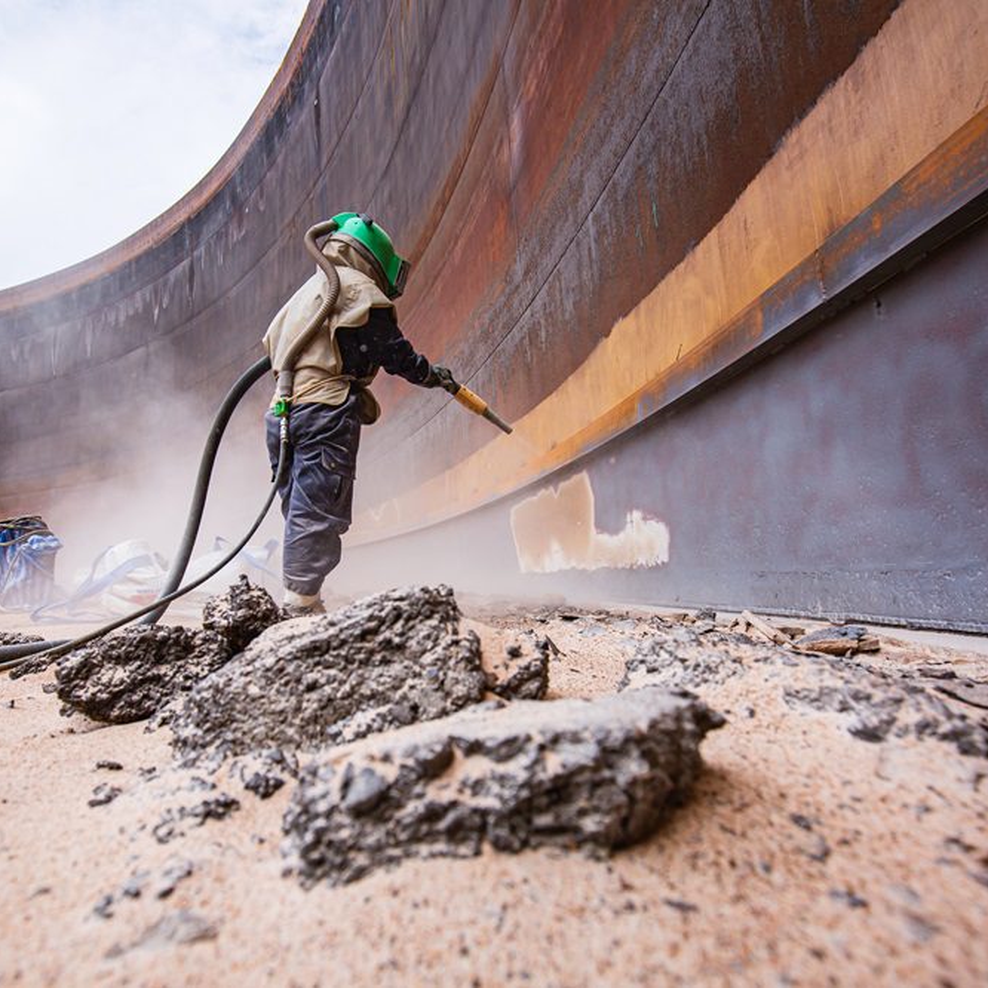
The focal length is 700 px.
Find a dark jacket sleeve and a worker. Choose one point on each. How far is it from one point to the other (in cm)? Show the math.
Dark jacket sleeve: at (380, 349), depth ~ 307.7 cm
Worker: at (336, 396), depth ~ 298.4 cm
Difference in the image plane ~ 28.8 cm
Depth difference = 307.7 - 298.4 = 9.3 cm
Total distance = sqrt(difference in the image plane**2 + depth difference**2) = sqrt(28.8**2 + 9.3**2) = 30.3 cm
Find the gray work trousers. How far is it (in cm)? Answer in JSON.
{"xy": [316, 487], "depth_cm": 292.5}
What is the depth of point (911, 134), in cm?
187.8
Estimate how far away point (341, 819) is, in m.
1.213
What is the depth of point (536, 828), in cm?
118.4
